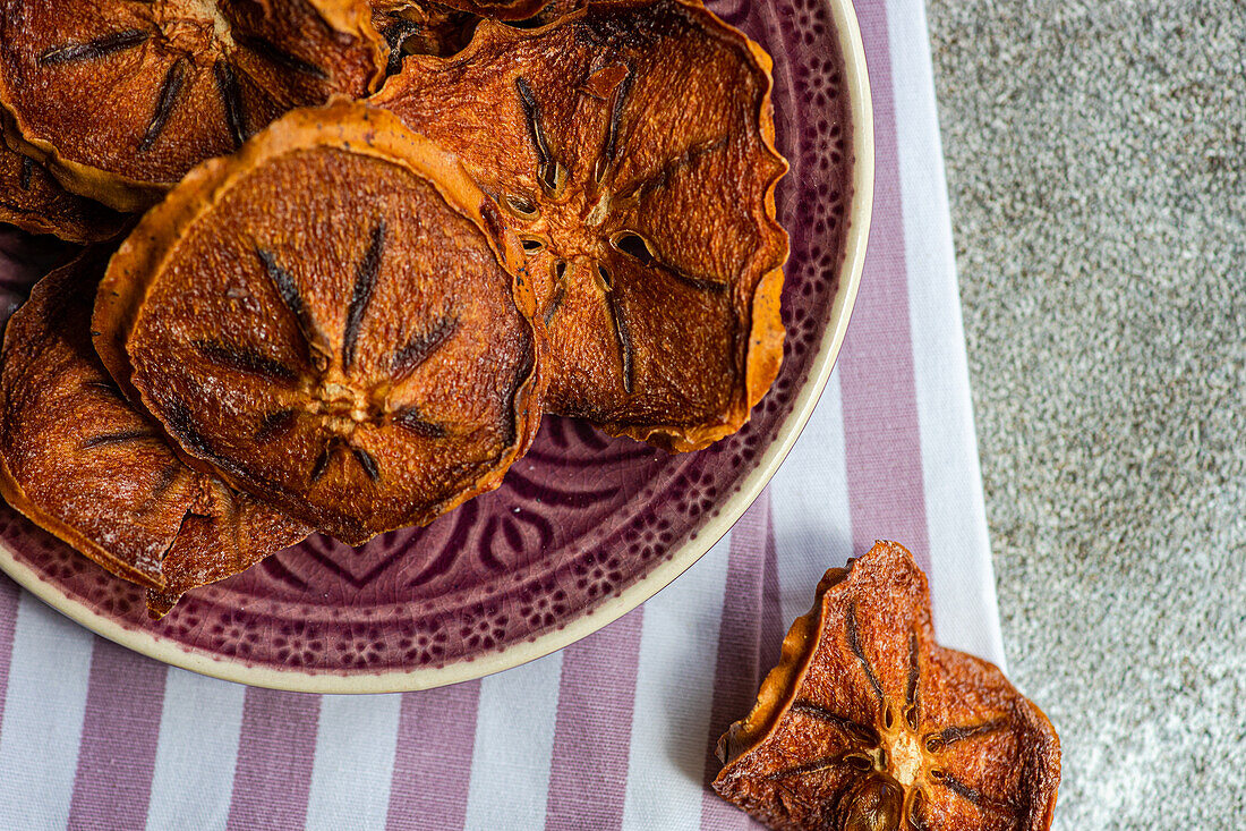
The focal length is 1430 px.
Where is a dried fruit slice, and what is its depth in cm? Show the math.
Position in the image: (331, 323)
Edges: (159, 208), (521, 450)
Span in the image = sqrt((521 - 159)^2 + (450 - 208)^2) = 435 px
Real span: about 6.0 cm
Depth = focal length * real span / span in the image = 1430 * 6.0 / 435 = 19.7 cm
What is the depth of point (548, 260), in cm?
21.2
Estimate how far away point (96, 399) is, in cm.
20.9
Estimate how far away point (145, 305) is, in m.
0.192
